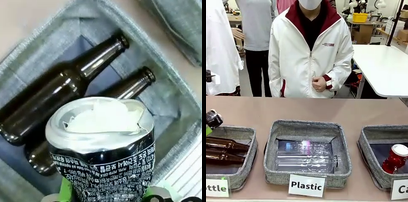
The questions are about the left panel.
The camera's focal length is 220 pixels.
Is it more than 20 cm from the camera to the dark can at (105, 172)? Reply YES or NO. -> NO
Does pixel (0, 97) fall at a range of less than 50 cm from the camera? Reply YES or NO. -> YES
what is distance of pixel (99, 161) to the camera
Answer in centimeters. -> about 10.1 cm
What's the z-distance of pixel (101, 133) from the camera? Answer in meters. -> about 0.105 m
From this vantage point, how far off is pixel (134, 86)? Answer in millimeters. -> about 272 mm
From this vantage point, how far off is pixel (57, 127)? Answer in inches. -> about 4.4 in
